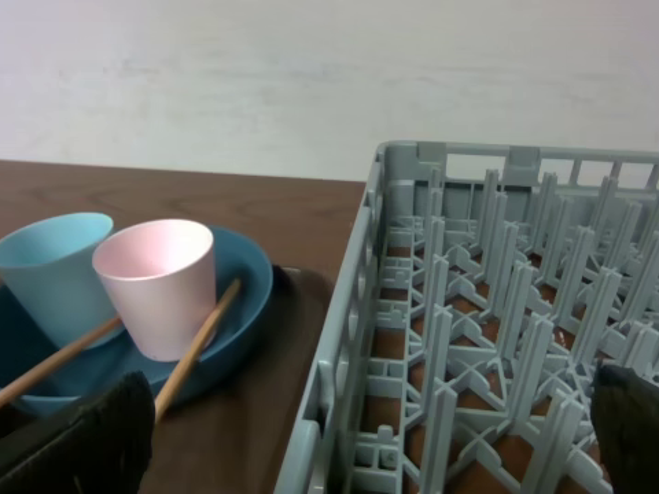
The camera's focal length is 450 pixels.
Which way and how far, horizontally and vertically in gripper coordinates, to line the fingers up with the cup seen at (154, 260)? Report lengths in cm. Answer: It's 15.3 centimetres left and 7.3 centimetres down.
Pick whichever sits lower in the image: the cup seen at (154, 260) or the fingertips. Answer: In the image, the fingertips appear lower than the cup seen at (154, 260).
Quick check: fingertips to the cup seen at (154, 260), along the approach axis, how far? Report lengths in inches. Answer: Around 8.5 inches forward.
